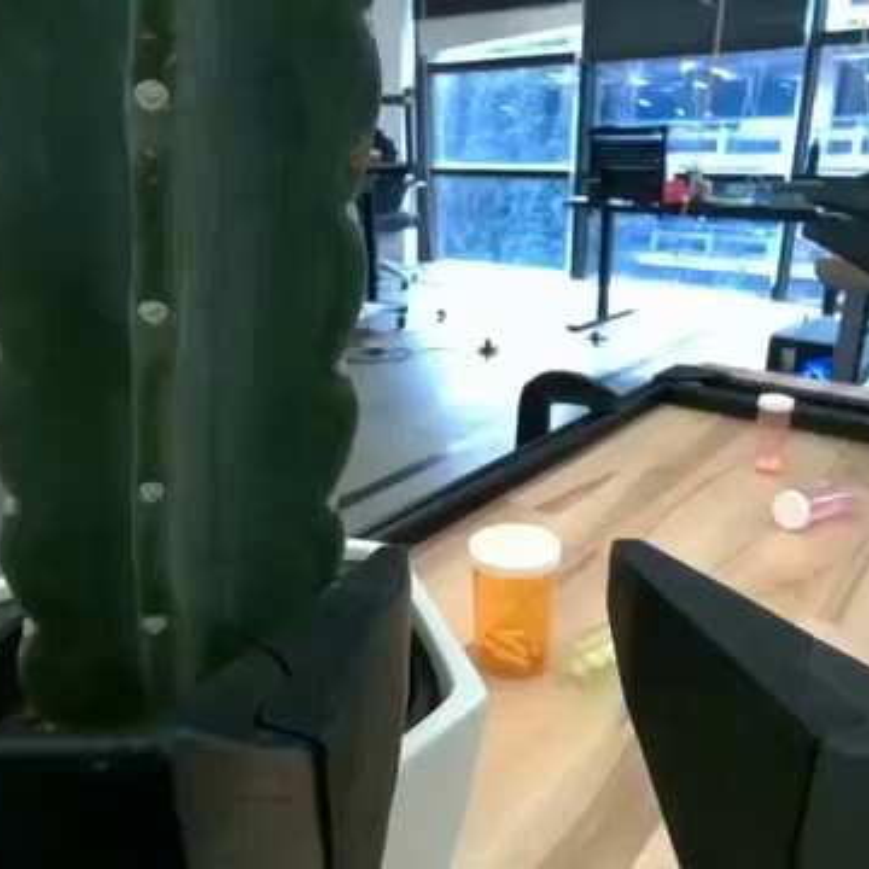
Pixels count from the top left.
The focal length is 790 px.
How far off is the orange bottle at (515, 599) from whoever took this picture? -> 37.7 centimetres
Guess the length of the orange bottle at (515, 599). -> 7.7 centimetres
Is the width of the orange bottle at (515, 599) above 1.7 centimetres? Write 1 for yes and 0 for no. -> 1
